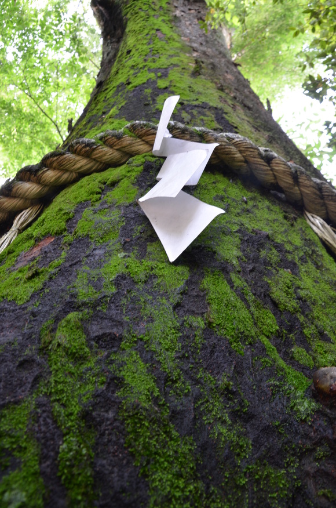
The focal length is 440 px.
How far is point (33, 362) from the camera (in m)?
0.448
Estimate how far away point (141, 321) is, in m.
0.499
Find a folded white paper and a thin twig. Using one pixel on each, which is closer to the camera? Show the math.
Folded white paper: at (169, 194), depth: about 59.6 cm
Thin twig: at (39, 106), depth: about 258.0 cm
Comparison: 59.6 < 258.0
Answer: folded white paper
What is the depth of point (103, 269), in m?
0.550
